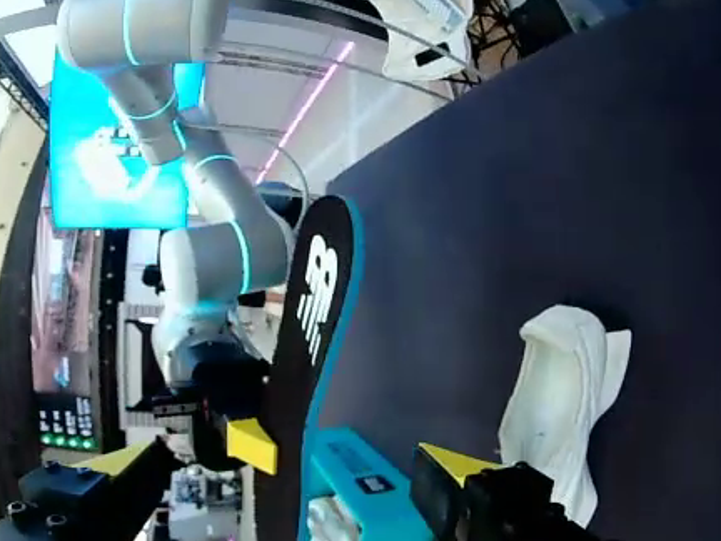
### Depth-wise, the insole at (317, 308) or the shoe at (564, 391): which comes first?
The insole is closer to the camera.

